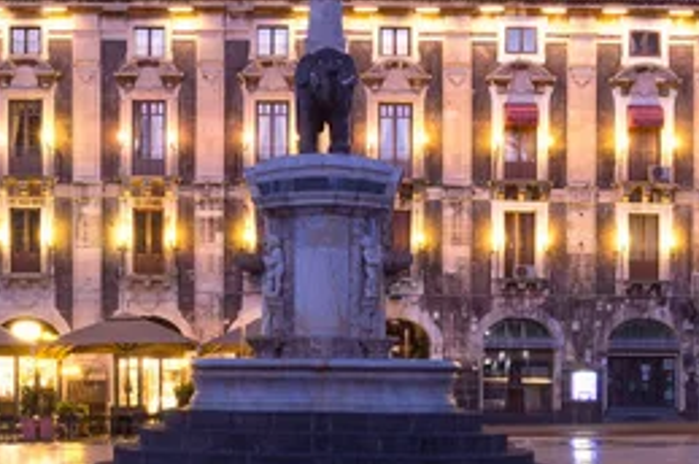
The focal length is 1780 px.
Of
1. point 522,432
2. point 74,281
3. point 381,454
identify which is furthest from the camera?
point 74,281

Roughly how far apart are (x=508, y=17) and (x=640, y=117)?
5.39m

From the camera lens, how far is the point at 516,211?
57929 millimetres

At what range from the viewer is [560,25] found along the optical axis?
191 ft

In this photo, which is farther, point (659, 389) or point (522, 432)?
point (659, 389)

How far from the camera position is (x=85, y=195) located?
188ft

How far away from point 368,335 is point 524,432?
18554 millimetres

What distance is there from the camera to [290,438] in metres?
23.7

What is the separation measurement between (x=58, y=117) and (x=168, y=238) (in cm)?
534

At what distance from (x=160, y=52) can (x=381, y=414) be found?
1381 inches

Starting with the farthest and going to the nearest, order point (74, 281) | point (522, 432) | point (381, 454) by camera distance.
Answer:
point (74, 281) > point (522, 432) > point (381, 454)

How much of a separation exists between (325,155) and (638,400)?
113 feet

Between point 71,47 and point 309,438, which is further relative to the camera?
point 71,47

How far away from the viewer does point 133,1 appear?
57488mm

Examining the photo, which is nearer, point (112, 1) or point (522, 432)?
point (522, 432)

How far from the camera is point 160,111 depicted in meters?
57.6

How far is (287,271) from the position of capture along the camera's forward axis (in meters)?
26.3

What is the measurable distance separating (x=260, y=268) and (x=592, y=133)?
109 feet

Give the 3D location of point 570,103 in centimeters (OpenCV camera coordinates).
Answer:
(724, -420, 5828)

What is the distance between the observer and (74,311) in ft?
187

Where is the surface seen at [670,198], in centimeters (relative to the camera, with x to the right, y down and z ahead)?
(1044, -110, 5803)

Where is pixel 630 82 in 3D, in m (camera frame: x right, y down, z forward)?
(9.17, -4.90, 58.21)

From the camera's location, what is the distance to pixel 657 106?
5811 cm
